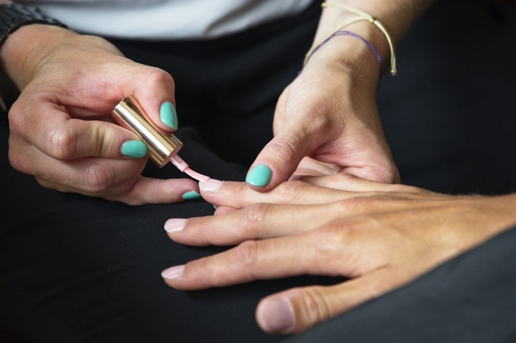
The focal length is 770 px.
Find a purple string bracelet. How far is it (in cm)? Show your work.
Location: (352, 35)
Endpoints: (322, 41), (379, 52)
Span in the image = √((379 - 322)² + (52 - 41)²) = 58 px
True span ≈ 4.1 cm
Distance = focal length · true span / span in the image = 770 · 4.1 / 58 = 54.4 cm
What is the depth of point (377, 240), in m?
0.388
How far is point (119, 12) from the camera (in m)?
0.552
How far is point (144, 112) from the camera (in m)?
0.441
